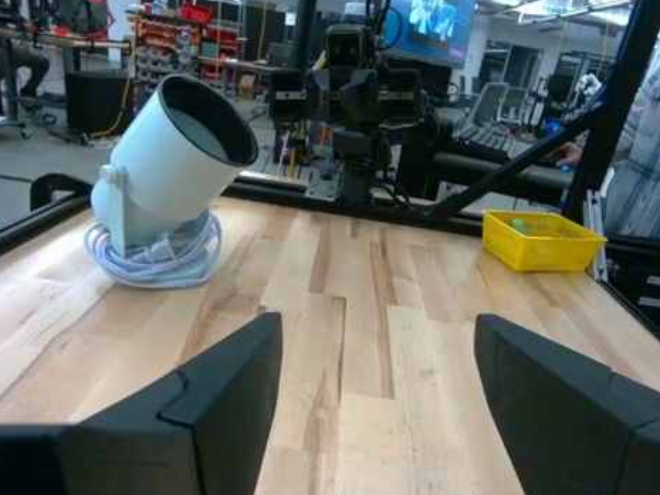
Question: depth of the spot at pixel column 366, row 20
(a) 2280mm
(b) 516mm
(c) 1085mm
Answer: b

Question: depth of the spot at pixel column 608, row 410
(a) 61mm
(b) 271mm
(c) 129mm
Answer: a

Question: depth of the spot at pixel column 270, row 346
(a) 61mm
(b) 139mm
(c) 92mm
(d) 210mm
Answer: c

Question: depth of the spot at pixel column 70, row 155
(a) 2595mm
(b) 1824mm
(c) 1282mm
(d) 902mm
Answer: a

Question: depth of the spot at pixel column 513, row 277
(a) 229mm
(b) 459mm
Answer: b

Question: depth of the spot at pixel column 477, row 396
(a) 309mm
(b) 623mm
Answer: a

